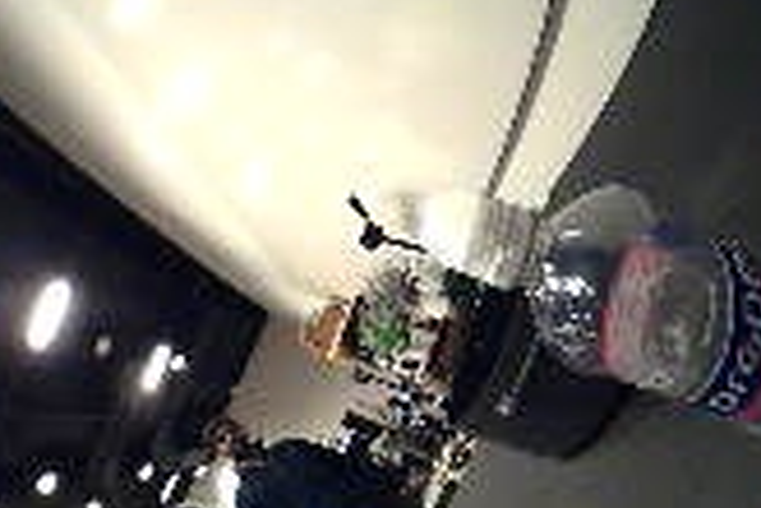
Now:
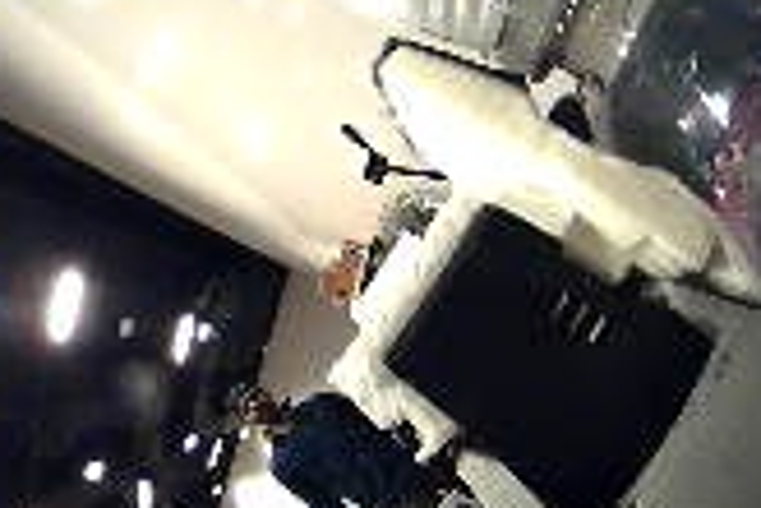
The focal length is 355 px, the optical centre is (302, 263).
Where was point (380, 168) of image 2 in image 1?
[375, 237]
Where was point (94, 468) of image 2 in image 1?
[48, 482]
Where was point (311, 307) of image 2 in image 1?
[286, 354]
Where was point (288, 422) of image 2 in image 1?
[259, 459]
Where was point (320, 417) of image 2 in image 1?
[290, 459]
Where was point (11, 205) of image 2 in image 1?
[13, 206]
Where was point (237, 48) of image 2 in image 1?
[269, 112]
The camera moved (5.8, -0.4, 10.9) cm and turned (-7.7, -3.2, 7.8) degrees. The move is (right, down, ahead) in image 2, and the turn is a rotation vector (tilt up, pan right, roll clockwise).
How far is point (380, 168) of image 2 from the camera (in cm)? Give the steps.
Match in image 1: (375, 237)
Lens distortion: small
Without the rotation = (375, 237) rotated by (7.7, 3.2, -7.8) degrees = (390, 176)
Parallax in x = 390 - 380 = 10 px
Pixels from centre = 390 - 302 = 88 px
Depth = (focal length * move right - pixels from centre * move ahead) / parallax = (355 * 5.8 - 88 * 10.9) / 10 = (2059 - 959.2) / 10 = 1099.8 / 10 = 110.0 cm
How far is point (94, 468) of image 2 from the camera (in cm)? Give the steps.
Match in image 1: (48, 482)
Lens distortion: too large to triangulate
Estimated depth: about 328.0 cm
